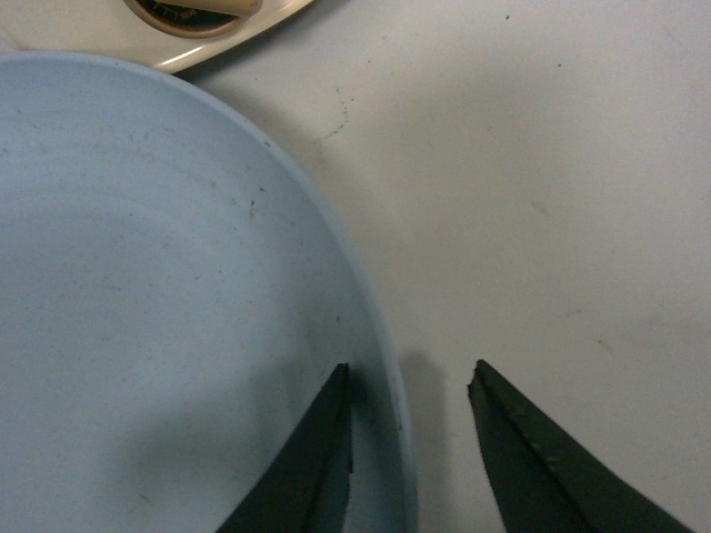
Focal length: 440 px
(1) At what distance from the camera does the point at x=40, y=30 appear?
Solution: About 11.6 centimeters.
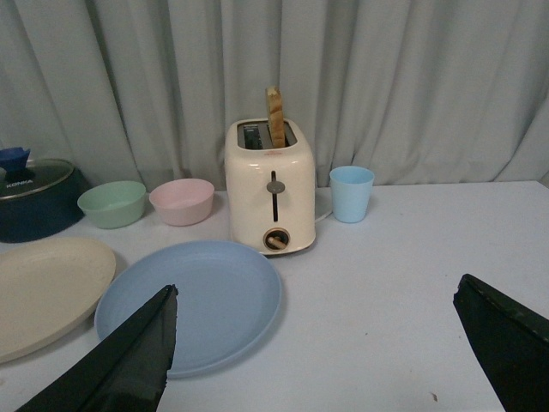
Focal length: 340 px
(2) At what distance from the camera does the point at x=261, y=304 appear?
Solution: About 44.1 centimeters.
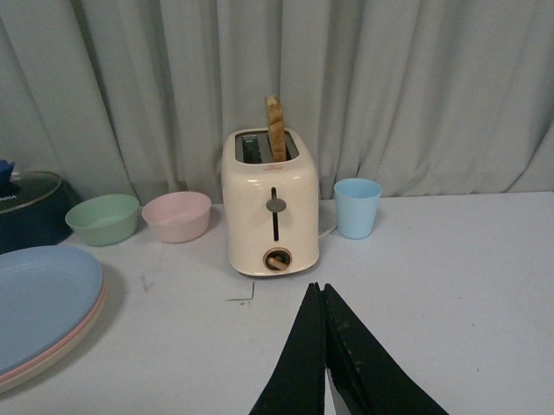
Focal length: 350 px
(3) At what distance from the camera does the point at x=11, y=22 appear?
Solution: About 49.9 centimeters.
